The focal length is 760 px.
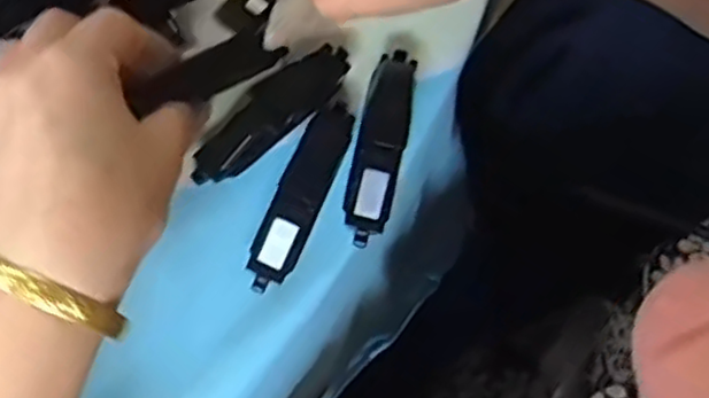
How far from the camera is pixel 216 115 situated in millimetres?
319

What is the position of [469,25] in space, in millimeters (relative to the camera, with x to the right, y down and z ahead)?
(50, -78, 340)

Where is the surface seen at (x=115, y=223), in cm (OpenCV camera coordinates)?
(-7.4, 0.7, 23.0)

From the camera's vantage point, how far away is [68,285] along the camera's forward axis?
0.731 ft

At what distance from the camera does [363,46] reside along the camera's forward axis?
32.8 centimetres

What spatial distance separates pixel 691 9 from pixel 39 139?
287 mm

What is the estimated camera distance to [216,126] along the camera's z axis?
1.045 feet

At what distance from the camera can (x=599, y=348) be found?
42.7 cm

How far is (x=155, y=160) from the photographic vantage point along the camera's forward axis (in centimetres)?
25.1

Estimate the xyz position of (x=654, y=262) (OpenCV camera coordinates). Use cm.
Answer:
(14.7, 2.9, 40.3)

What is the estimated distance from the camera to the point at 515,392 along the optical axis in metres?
0.455

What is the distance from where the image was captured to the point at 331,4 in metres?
0.285

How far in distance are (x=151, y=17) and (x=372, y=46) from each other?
0.098 metres

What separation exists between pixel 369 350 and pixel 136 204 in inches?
10.96

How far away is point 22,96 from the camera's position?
0.238 meters
